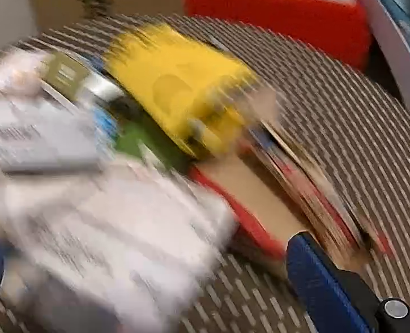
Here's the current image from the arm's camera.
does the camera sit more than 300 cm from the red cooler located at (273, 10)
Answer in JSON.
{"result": false}
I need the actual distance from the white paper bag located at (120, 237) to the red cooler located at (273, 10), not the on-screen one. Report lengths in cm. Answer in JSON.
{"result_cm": 129.1}
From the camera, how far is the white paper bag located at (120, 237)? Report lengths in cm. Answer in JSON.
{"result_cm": 16.6}
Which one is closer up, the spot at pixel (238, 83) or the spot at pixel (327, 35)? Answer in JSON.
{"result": "spot at pixel (238, 83)"}
